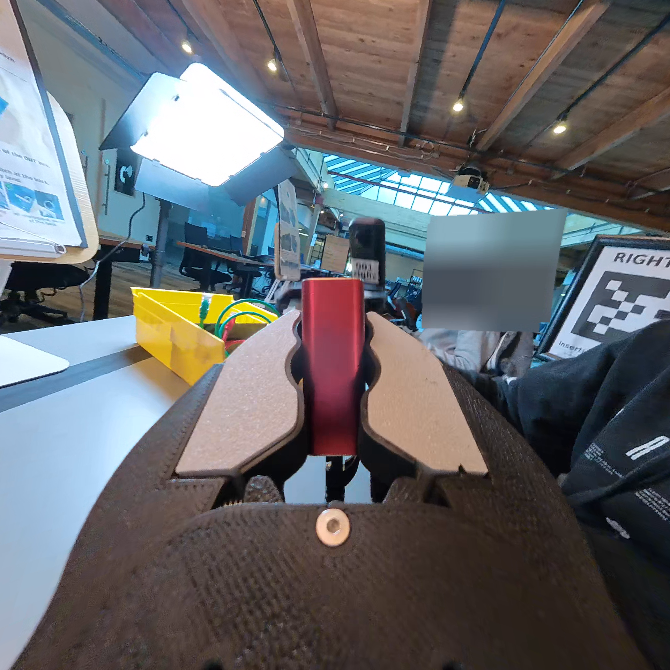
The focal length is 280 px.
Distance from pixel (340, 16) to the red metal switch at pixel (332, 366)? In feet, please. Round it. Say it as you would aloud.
fourteen feet
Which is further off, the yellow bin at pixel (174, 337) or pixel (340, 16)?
pixel (340, 16)
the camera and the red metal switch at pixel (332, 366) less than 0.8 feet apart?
yep
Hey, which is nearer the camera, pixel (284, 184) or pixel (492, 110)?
pixel (284, 184)
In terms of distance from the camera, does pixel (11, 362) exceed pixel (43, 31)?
nope
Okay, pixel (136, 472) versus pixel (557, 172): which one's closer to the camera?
pixel (136, 472)
